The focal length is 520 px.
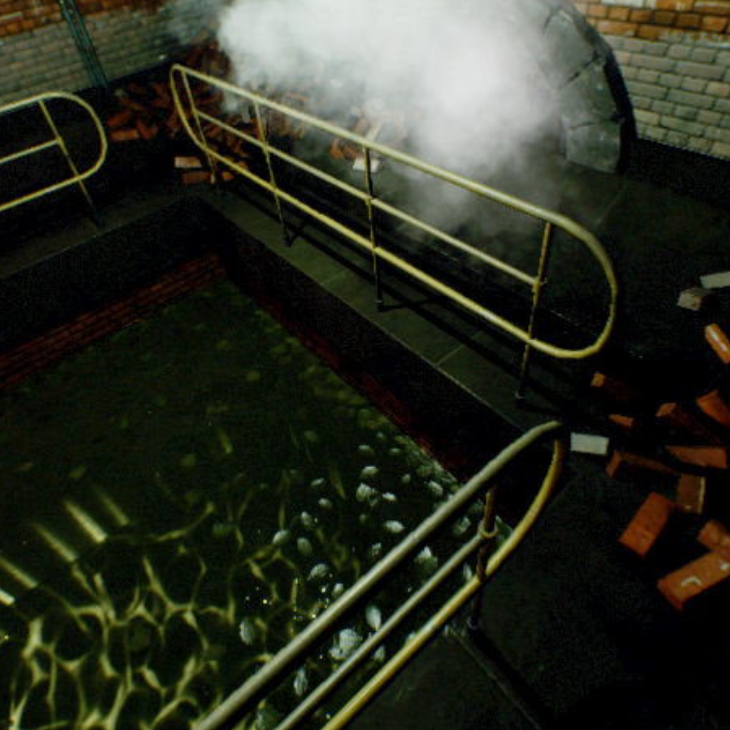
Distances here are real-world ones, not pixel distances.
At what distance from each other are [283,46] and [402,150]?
2642mm

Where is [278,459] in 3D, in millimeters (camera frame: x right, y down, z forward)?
(-1404, 1466, 8417)

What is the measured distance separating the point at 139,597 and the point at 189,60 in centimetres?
739

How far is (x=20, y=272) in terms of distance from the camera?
15.5 feet

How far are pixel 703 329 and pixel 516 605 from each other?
2091 millimetres

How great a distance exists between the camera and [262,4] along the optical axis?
6298 mm

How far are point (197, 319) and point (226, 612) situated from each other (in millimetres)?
4111

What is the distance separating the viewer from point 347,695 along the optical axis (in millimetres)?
6608

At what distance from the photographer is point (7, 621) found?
686 cm

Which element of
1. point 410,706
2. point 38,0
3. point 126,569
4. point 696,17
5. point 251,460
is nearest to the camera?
point 410,706

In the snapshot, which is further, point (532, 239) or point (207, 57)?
point (207, 57)

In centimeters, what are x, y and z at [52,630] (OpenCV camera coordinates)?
(-417, 349, 706)

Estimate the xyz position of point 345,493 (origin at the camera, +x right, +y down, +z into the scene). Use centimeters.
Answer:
(-30, 175, 742)

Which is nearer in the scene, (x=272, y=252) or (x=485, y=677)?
(x=485, y=677)

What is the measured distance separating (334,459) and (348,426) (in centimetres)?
134

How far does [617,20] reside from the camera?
3555 mm

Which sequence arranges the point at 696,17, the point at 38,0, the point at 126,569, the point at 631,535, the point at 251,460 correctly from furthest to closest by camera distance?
1. the point at 251,460
2. the point at 126,569
3. the point at 38,0
4. the point at 696,17
5. the point at 631,535

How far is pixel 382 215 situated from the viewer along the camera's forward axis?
458cm

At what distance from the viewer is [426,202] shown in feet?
15.1

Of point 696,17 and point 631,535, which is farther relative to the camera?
point 696,17

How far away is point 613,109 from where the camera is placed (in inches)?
147

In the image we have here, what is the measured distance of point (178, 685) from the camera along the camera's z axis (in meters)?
6.95

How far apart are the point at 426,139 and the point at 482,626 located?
14.1 ft
